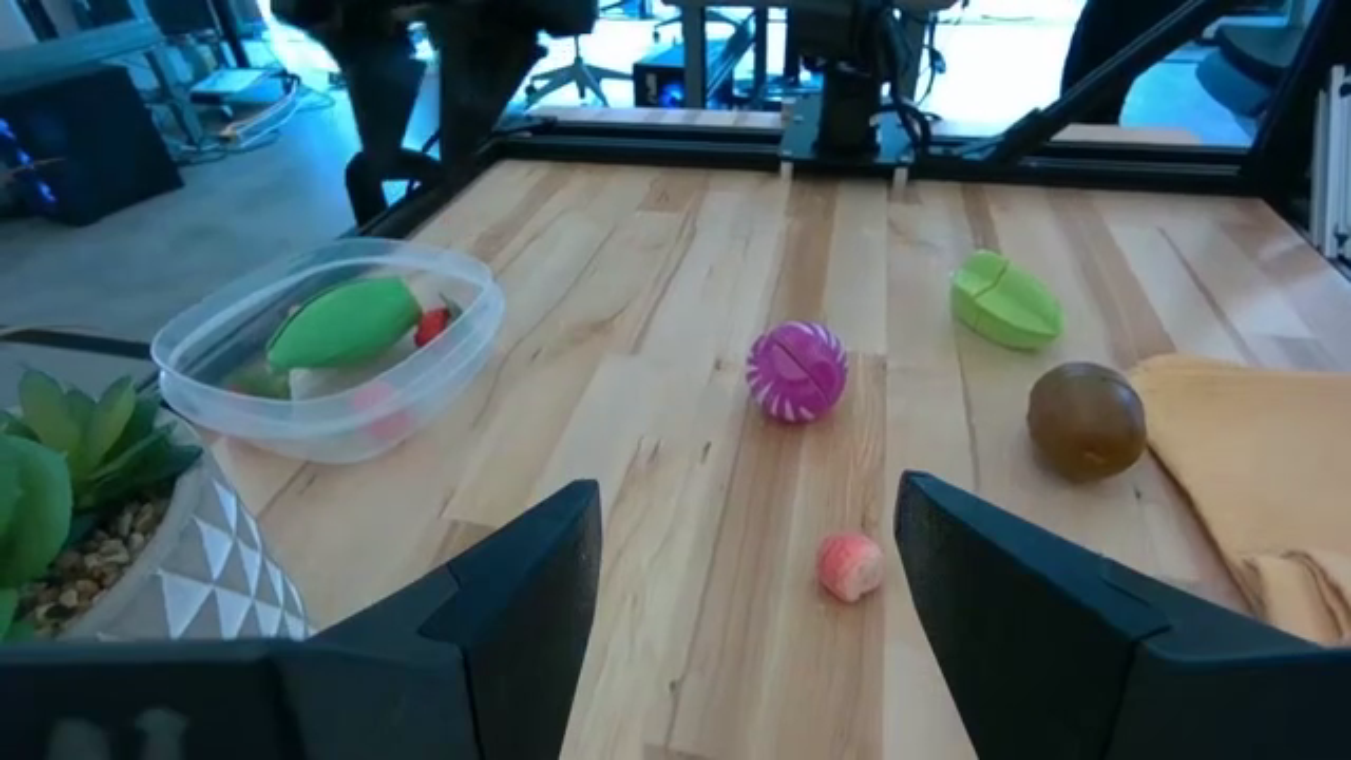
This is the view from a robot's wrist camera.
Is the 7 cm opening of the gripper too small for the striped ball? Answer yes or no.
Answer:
no
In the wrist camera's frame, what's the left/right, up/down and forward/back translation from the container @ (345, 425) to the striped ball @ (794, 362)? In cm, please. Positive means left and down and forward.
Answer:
-23, -3, 3
